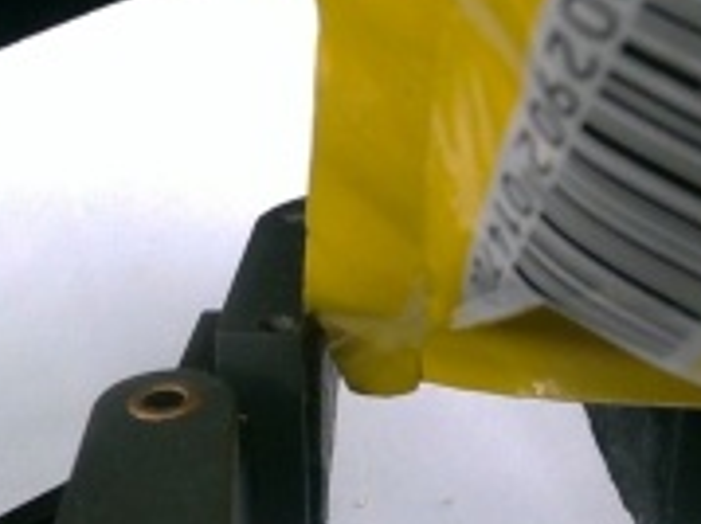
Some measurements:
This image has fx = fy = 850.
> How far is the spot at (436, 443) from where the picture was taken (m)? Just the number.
0.218
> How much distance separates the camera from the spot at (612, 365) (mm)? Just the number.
72
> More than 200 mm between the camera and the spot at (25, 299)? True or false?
true
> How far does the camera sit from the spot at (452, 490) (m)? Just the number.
0.210
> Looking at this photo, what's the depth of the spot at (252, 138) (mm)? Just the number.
303
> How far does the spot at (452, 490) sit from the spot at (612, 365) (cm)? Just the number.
14.6
